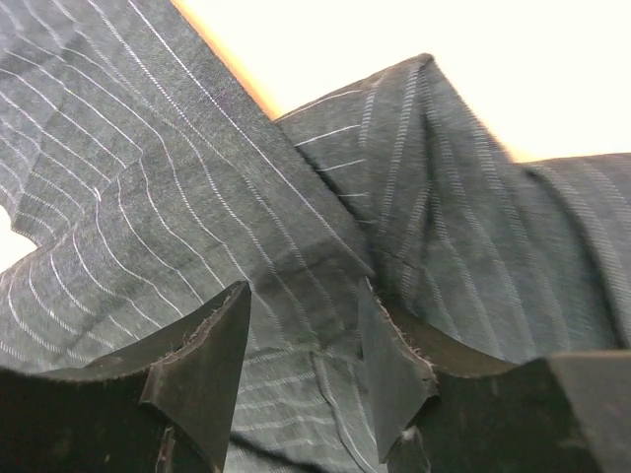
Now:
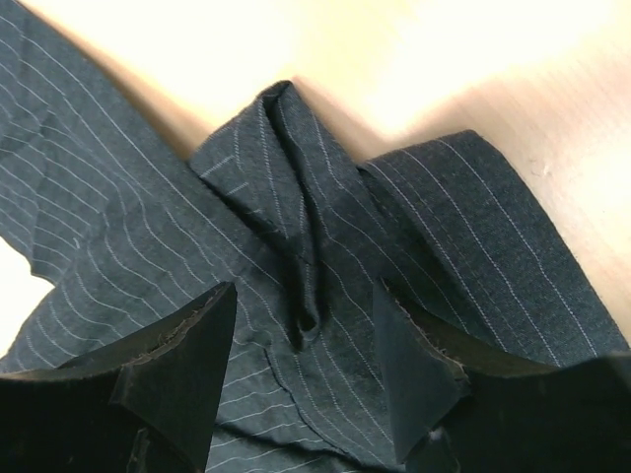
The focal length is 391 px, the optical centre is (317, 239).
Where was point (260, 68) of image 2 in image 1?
[363, 44]
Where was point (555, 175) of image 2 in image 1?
out of view
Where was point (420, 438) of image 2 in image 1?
on the gripper
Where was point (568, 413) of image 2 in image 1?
on the gripper
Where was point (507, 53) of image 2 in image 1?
out of view
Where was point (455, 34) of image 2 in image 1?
[603, 55]
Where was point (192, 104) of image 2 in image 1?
[265, 68]
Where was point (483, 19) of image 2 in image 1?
out of view
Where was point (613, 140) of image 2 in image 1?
out of view
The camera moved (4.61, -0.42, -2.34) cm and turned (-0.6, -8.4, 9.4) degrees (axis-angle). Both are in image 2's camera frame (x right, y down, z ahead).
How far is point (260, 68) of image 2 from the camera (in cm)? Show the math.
In image 1: (363, 44)
Lens distortion: small
Corrected for the turn = (363, 44) rotated by (0.6, 8.4, -9.4) degrees = (388, 25)
Shift in x = 388 - 260 = 128 px
Pixels from centre = 388 - 317 = 71 px
Depth = (focal length · move right - pixels from centre · move ahead) / shift = (391 · 4.61 - 71 · (-2.34)) / 128 = (1802.51 - (-166.14)) / 128 = 1968.65 / 128 = 15.4 cm
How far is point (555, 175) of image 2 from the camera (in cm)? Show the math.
In image 1: out of view, so can't triangulate
Depth by eye ≈ 12.8 cm
